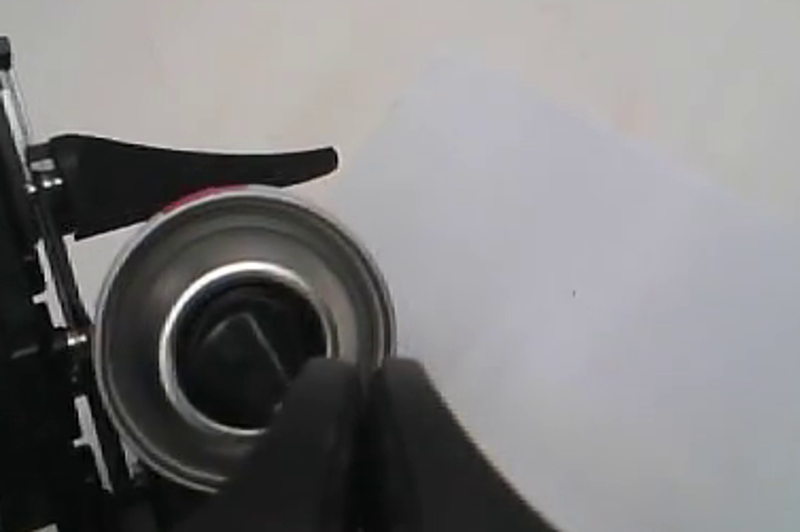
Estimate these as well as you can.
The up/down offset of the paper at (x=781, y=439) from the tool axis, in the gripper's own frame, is 84 mm down.
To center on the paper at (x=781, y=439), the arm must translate right.
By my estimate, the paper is 280 mm from the camera.
